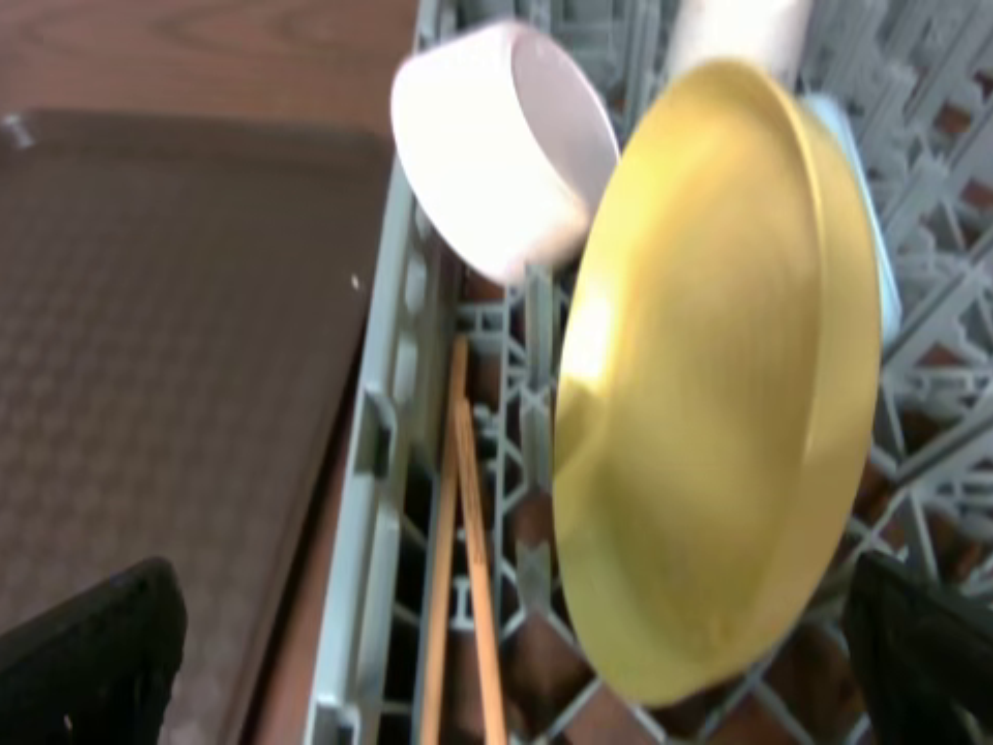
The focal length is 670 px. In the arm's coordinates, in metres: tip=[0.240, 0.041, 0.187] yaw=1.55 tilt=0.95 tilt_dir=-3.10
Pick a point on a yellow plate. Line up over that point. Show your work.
Yellow plate: at (720, 350)
Where the gripper would land: (541, 704)
Offset right in the picture ≈ 0.062 m
Offset up in the picture ≈ 0.096 m
Picture right, in the arm's axes = (cos(yaw), sin(yaw)) = (cos(1.55), sin(1.55)) = (0.021, 1.000)
Picture up, in the arm's axes = (-sin(yaw), cos(yaw)) = (-1.000, 0.021)
Move = offset right × picture right + offset up × picture up = 0.062 × (0.021, 1.000) + 0.096 × (-1.000, 0.021) = (-0.095, 0.064) m
Target = tip + move = (0.240, 0.041) + (-0.095, 0.064) = (0.145, 0.105) m
Length of the move = √((-0.095)² + 0.064²) = 0.115 m
Lined up before moving (within 0.02 m)? 0.115 ≥ 0.02, so no
